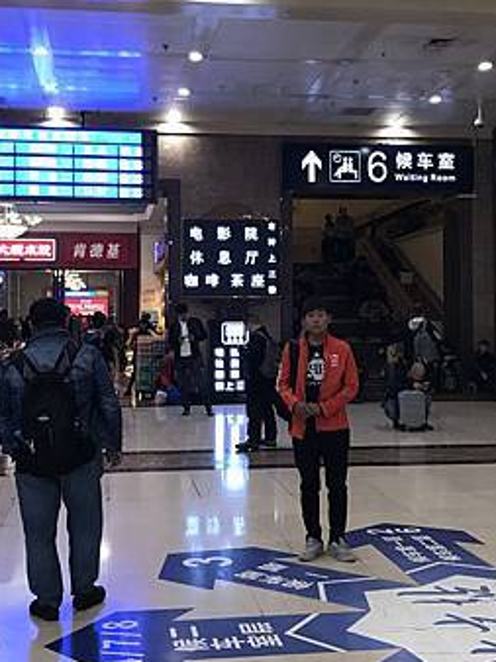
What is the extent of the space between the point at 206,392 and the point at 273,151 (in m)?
4.18

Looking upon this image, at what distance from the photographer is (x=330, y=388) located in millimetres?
4904

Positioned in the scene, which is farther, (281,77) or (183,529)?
(281,77)

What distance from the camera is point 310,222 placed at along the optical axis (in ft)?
76.3

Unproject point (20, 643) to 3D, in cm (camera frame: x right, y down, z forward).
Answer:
(-90, 124, 384)

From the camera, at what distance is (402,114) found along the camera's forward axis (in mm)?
14073

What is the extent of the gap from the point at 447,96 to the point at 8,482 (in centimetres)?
859

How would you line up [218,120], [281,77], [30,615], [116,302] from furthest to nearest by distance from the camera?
[116,302] > [218,120] > [281,77] > [30,615]

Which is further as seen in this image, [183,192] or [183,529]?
[183,192]

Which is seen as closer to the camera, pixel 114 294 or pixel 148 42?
pixel 148 42

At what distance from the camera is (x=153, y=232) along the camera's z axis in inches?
858

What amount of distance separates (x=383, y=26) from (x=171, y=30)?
2242mm

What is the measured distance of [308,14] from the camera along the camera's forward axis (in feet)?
28.8

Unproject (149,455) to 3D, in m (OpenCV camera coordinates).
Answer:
(-0.90, 1.13, 8.77)

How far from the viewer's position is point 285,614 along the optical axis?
4164mm

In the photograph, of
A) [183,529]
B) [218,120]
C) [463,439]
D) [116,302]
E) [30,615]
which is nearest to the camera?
[30,615]

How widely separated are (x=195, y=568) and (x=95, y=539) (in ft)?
2.67

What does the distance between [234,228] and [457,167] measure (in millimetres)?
3595

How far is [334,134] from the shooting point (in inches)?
578

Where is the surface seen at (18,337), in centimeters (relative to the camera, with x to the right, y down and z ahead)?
(-229, 7, 955)

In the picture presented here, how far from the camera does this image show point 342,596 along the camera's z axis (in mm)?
4407

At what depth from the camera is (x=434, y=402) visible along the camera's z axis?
47.1 ft

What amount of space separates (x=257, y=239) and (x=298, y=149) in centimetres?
150
